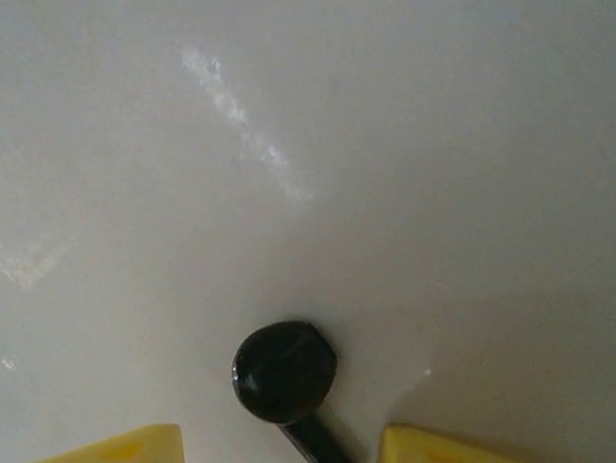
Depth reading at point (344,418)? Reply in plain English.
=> Point (344,418) sits about 9.1 cm away.
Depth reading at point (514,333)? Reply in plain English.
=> Point (514,333) sits about 7.5 cm away.
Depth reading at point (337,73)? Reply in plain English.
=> Point (337,73) sits about 7.3 cm away.
